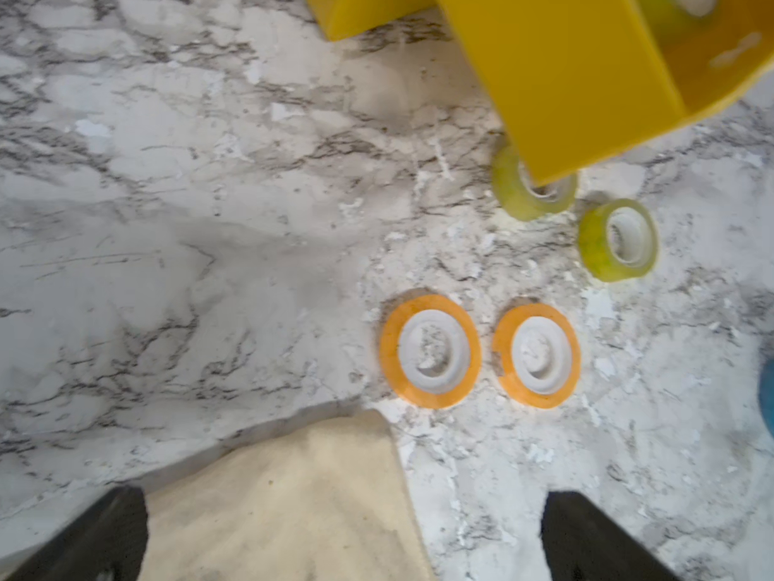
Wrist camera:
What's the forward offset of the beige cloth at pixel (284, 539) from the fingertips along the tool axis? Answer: The beige cloth at pixel (284, 539) lies ahead of the gripper tips, along the gripper axis, by 2.1 in.
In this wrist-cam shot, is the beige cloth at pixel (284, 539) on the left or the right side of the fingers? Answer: From the hand's current position, the beige cloth at pixel (284, 539) is to the left.
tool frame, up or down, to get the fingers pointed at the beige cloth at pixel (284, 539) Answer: In the gripper's own frame, pointing straight at the beige cloth at pixel (284, 539) requires the gripper to move down.
